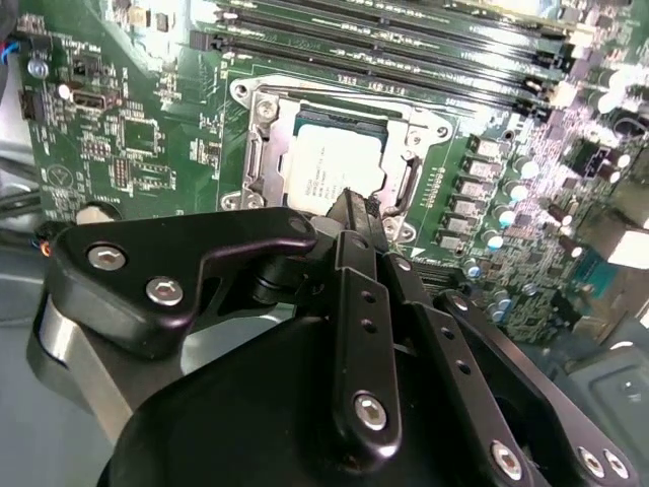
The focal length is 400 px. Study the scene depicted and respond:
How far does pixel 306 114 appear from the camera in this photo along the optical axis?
17.9cm

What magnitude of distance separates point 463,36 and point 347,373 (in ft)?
0.51

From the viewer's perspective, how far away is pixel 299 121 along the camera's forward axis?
0.18 m

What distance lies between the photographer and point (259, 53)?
169mm

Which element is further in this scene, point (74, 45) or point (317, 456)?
point (74, 45)

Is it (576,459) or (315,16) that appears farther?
(315,16)

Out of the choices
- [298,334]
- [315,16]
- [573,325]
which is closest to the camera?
[298,334]

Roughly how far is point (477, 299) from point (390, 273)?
0.13m

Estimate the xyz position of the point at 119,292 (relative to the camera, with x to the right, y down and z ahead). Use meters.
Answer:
(-0.034, 0.009, 0.067)

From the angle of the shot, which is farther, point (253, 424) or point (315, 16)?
point (315, 16)

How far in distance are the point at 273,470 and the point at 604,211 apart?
215 millimetres

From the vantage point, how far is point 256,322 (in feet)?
0.81

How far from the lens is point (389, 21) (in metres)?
0.16

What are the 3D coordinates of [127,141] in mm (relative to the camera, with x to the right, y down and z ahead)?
(-93, -47, 189)

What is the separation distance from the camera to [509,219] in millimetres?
202

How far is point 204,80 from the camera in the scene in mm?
176

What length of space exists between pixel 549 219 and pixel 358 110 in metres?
0.12

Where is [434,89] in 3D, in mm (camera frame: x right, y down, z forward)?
(49, -67, 177)

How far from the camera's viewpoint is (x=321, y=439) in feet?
0.21

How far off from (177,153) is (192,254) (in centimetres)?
12.5

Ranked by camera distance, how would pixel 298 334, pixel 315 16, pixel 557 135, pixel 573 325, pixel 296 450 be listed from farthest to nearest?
pixel 573 325, pixel 557 135, pixel 315 16, pixel 298 334, pixel 296 450

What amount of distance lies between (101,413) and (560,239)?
22.5cm

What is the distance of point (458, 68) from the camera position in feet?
0.57
